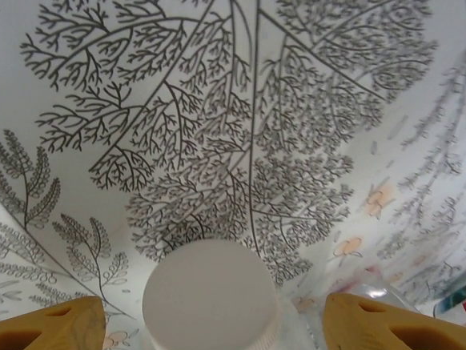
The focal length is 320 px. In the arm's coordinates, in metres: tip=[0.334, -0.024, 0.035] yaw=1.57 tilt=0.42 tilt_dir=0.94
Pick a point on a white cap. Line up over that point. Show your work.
White cap: pixel (211, 310)
Where the gripper would land: (213, 309)
Offset right in the image ≈ -0.002 m
Offset up in the image ≈ 0.007 m
Image right, in the arm's axes = (cos(yaw), sin(yaw)) = (cos(1.57), sin(1.57)) = (0.001, 1.000)
Image up, in the arm's axes = (-sin(yaw), cos(yaw)) = (-1.000, 0.001)
Move = offset right × image right + offset up × image up = -0.002 × (0.001, 1.000) + 0.007 × (-1.000, 0.001) = (-0.007, -0.002) m
New position = tip + move = (0.334, -0.024) + (-0.007, -0.002) = (0.327, -0.026) m
Distance to move = √((-0.007)² + (-0.002)²) = 0.007 m
Lined up already (within 0.02 m)? 0.007 < 0.02, so yes
